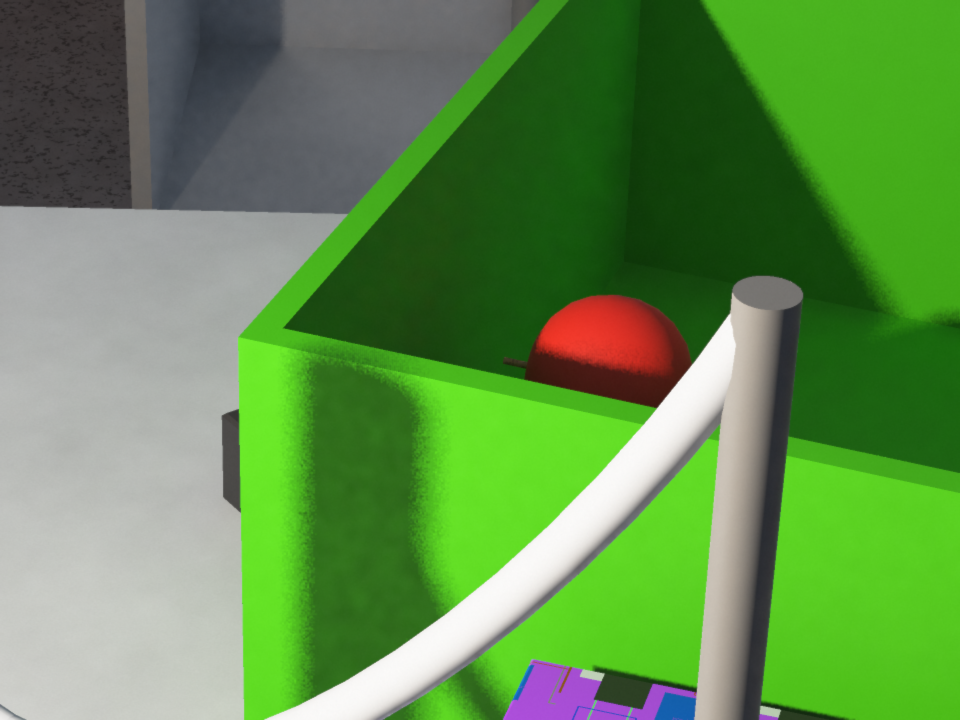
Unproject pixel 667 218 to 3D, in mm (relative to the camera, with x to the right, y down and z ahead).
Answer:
(83, -63, 1225)

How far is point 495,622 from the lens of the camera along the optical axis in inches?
23.10

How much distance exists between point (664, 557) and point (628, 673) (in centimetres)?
4.6

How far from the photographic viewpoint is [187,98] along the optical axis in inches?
80.15

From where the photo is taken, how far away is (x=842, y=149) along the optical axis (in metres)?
1.179

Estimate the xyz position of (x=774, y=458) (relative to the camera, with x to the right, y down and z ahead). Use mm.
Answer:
(57, 19, 536)

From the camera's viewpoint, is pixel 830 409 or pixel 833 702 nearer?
pixel 833 702

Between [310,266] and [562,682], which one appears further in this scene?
[310,266]

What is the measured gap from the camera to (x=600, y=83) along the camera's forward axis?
45.05 inches

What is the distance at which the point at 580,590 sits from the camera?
0.845m

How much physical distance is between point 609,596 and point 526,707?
0.162 feet

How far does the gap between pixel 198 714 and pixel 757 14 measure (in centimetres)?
40.0

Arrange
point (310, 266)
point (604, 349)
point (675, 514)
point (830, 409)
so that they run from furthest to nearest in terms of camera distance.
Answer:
point (830, 409), point (604, 349), point (310, 266), point (675, 514)

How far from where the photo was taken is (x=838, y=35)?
3.790 ft

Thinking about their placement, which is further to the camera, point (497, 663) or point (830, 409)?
point (830, 409)

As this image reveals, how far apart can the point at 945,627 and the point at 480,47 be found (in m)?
1.358

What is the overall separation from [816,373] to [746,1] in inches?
6.26

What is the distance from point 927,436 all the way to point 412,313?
261 mm

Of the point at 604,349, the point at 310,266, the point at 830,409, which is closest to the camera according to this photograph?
the point at 310,266

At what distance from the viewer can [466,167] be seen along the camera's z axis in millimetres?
994

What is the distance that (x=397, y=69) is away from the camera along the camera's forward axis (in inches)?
82.31

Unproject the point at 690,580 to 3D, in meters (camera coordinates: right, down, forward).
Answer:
(0.063, 0.066, 0.829)

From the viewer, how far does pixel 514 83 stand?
1.029 m
